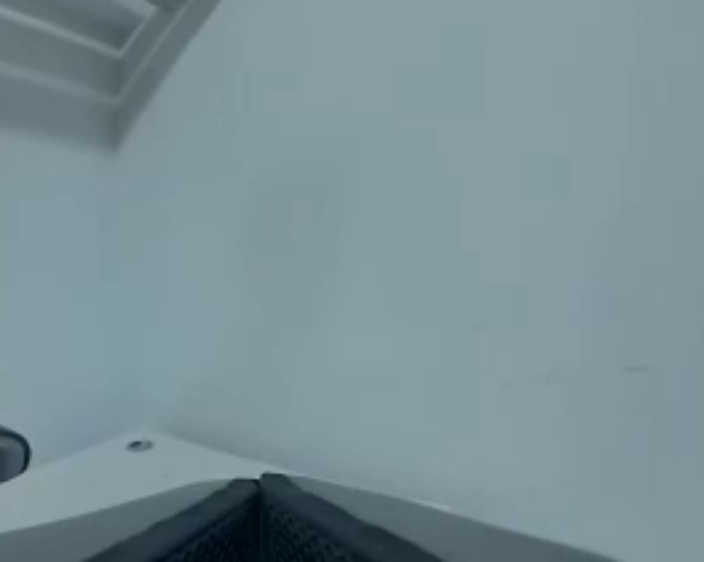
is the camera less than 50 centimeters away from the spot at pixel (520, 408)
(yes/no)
No
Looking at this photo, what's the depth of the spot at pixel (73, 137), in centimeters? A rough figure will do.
94 centimeters from the camera.
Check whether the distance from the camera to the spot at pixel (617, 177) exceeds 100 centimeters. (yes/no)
No
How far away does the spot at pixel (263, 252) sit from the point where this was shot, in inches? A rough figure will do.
35 inches from the camera.
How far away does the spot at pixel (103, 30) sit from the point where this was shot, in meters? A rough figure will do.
Somewhere near 1.00 meters.
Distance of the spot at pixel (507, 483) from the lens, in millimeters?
Somewhere near 712 millimeters.
